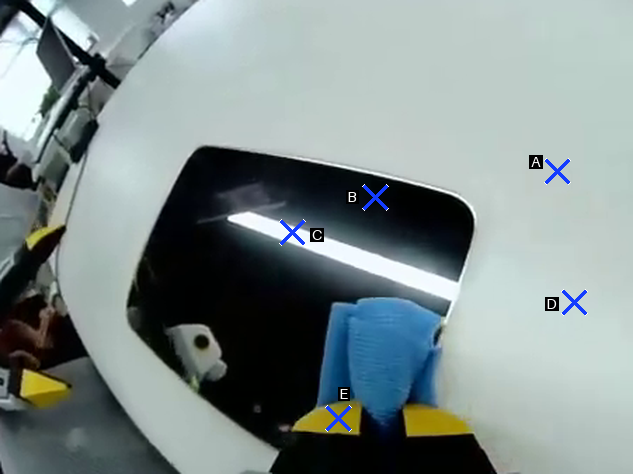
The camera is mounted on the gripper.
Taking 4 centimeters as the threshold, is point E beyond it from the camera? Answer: Yes
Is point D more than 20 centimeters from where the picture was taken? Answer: No
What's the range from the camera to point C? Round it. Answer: 17 centimeters
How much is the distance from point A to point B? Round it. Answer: 11 centimeters
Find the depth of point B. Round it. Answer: 15 centimeters
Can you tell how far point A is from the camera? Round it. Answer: 12 centimeters
